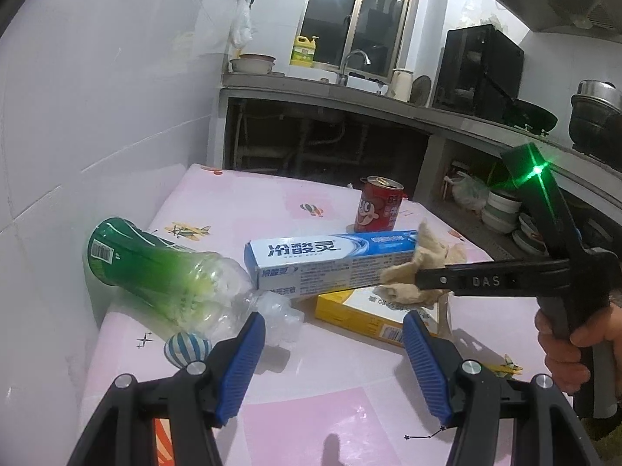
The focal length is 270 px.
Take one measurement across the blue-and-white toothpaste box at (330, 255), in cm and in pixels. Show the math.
Actual span ≈ 5.7 cm
Endpoints: (329, 234), (333, 292)
Span in the image = √((333 - 329)² + (292 - 234)²) = 58 px
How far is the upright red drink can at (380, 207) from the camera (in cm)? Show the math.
Actual span ≈ 6.3 cm
Endpoints: (358, 202), (398, 212)
Span in the image = √((398 - 358)² + (212 - 202)²) = 41 px
Depth = focal length × actual span / span in the image = 270 × 6.3 / 41 = 41.5 cm
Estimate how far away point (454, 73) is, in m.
1.24
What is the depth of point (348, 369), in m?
0.20
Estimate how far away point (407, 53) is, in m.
1.48
